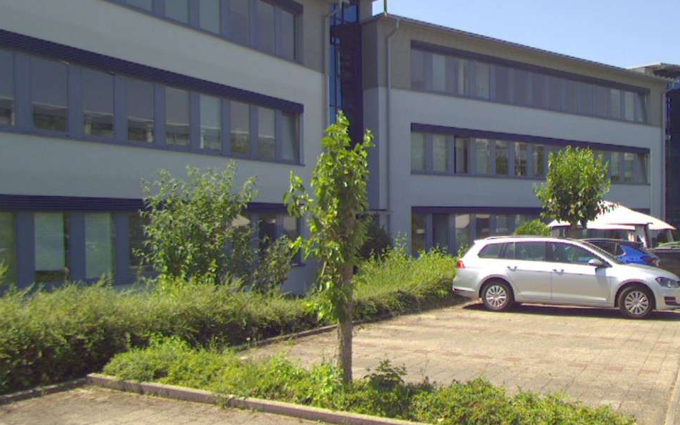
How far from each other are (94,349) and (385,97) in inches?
832

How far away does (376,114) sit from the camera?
89.1ft

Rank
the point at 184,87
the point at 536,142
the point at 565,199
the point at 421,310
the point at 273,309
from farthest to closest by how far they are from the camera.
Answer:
1. the point at 536,142
2. the point at 184,87
3. the point at 565,199
4. the point at 421,310
5. the point at 273,309

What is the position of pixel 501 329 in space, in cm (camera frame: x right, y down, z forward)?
(253, 175, 1078)

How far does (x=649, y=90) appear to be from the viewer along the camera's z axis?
3772cm

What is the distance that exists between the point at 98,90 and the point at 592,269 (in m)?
11.9

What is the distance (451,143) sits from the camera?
29335mm

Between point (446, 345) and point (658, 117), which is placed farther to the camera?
point (658, 117)

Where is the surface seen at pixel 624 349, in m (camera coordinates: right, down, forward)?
(3.74, 1.72, 8.88)

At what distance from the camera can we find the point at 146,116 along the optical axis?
18.5 m

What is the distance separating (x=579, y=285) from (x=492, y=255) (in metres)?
1.79

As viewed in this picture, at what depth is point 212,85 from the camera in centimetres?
2007

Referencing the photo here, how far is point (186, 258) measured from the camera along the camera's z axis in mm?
9932

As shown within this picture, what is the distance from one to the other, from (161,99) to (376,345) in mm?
11711

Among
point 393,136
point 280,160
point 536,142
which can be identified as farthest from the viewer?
point 536,142

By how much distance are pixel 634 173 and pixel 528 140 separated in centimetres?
894

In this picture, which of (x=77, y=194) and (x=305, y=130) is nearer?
(x=77, y=194)

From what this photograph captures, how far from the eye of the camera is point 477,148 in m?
30.2

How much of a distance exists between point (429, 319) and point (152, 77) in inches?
406

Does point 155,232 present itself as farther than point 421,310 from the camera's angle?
No

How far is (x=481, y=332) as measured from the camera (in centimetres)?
1047

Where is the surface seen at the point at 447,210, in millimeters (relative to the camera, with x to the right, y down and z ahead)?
(4472, -99, 28887)

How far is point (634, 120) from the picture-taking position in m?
36.6
